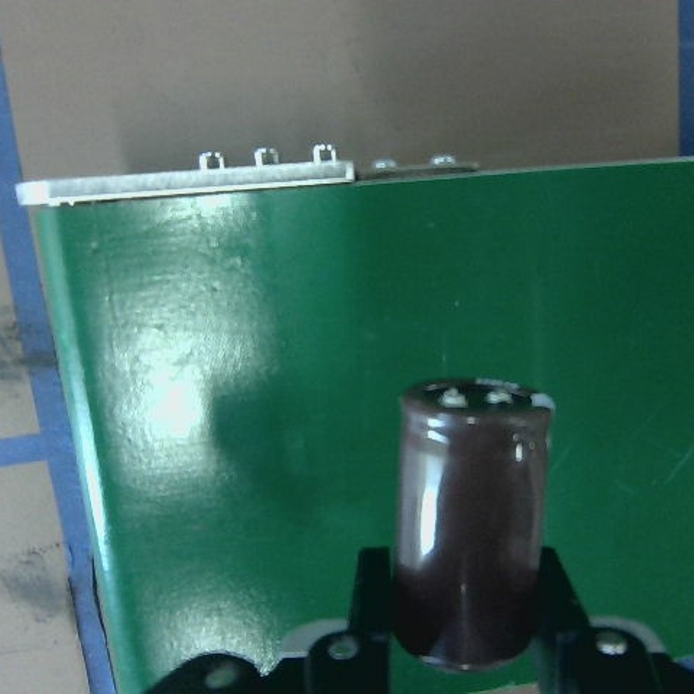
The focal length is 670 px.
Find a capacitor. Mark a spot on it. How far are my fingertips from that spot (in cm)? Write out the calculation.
Where the fingertips would meet: pixel (454, 589), depth ≈ 16.0 cm
Capacitor: pixel (474, 434), depth ≈ 12.3 cm
Forward = object depth - fingertip depth = 12.3 - 16.0 = -3.7 cm
Right of the fingertips ≈ 0.1 cm
Down from the fingertips ≈ -4.2 cm
Straight-line distance = √(forward² + right² + down²) = √((-3.7)² + 0.1² + (-4.2)²) = 5.6 cm
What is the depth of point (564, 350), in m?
0.186
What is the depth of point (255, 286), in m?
0.171
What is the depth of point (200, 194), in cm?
16.5
